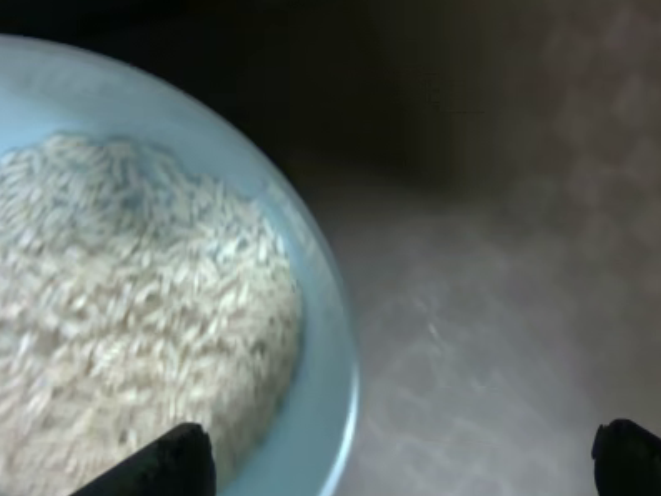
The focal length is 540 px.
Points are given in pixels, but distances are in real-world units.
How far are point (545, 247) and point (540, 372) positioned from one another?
0.039 m

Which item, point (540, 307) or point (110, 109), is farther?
point (540, 307)

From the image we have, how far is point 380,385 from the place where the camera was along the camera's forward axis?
0.155 metres

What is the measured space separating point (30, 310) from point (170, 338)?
0.105 ft

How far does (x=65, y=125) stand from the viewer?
12.6cm

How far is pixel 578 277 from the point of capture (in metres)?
0.149

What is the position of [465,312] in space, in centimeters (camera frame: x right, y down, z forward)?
(3.9, 1.8, 15.1)

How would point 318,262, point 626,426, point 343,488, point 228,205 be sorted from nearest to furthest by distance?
point 626,426, point 318,262, point 228,205, point 343,488

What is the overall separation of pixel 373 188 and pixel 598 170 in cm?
6.3

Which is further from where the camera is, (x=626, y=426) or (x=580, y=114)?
(x=580, y=114)

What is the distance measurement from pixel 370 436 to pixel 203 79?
0.108 metres

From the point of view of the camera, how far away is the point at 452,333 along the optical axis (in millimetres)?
152

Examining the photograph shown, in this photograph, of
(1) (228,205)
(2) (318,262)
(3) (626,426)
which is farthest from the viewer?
(1) (228,205)

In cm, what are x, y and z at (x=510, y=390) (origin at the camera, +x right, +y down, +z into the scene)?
(5.4, 4.3, 15.6)

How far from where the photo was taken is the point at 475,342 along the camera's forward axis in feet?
0.502

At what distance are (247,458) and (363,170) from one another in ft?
0.261

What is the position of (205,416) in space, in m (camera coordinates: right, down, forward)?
(-0.031, 0.042, 0.138)

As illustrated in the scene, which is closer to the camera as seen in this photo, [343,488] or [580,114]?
[580,114]

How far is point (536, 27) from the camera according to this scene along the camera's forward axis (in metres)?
0.135

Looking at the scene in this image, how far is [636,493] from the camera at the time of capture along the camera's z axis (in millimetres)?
76

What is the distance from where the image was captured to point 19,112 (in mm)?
117

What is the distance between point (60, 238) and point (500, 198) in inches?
4.35

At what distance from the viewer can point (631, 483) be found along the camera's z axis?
7.8 centimetres
